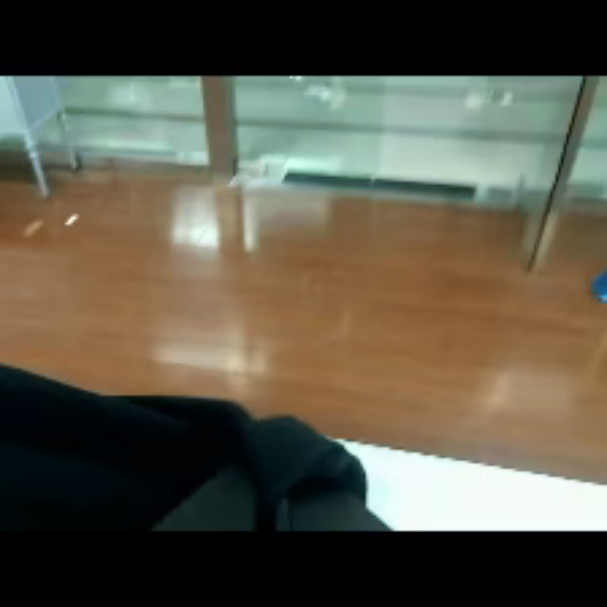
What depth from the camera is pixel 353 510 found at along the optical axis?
0.463 ft
